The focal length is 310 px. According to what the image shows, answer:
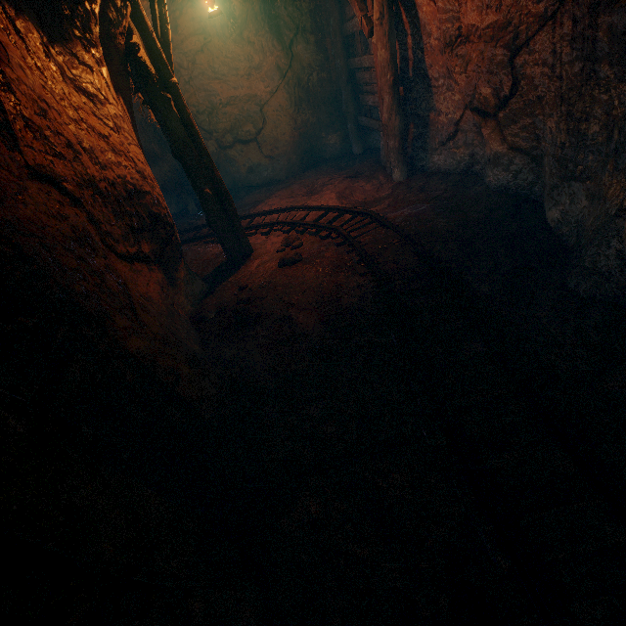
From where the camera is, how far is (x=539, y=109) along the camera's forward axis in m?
4.21

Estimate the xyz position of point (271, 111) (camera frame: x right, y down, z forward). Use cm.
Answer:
(-121, -585, 912)

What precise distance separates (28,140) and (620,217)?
5.15 m

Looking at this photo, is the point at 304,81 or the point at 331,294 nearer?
the point at 331,294

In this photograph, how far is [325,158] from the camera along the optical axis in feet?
33.9

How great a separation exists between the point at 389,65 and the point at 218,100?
5.15m

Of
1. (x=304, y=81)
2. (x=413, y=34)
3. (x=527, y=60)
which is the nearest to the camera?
(x=527, y=60)

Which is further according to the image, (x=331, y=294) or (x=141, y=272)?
(x=331, y=294)

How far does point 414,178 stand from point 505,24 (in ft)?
10.9

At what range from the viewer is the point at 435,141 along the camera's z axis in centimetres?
673

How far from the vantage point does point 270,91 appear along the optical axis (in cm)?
881

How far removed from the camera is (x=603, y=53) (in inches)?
121

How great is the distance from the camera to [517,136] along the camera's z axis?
4.72m

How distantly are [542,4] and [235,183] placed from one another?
8.75 m

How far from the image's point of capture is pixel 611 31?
115 inches

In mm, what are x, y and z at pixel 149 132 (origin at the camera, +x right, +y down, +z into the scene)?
(-4392, -4838, 8391)

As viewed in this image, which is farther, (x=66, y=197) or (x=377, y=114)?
(x=377, y=114)

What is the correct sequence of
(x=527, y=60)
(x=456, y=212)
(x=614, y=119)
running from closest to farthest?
(x=614, y=119)
(x=527, y=60)
(x=456, y=212)

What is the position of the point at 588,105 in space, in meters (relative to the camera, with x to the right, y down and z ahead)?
(3.05, -2.30, 3.46)

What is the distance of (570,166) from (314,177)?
6379 mm

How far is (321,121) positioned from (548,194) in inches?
294

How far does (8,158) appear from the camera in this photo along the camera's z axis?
6.88 ft

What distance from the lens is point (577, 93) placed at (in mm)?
3562
